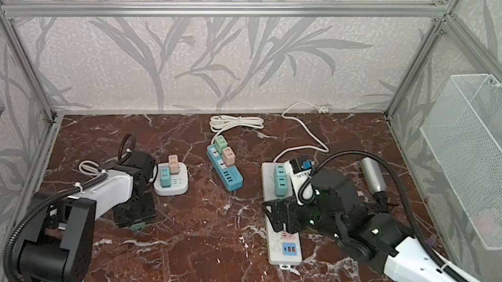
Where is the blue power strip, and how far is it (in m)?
(229, 176), 1.048 m
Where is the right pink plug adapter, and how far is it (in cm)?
(228, 155), 103.8 cm
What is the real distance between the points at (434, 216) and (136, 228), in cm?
85.9
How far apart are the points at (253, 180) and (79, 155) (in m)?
0.553
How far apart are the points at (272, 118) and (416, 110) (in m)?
0.462
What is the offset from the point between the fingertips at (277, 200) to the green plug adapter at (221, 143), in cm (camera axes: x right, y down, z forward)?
-11.6, -12.9, 26.5
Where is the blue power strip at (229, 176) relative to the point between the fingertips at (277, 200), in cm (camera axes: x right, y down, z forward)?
-9.3, -3.2, 24.3
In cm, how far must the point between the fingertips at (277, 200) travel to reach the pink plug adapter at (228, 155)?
26.9
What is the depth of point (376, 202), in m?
1.014
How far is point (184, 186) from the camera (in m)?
1.034
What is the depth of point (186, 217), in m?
0.995
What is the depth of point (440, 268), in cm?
49.3
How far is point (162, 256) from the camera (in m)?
0.921
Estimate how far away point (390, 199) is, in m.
1.029
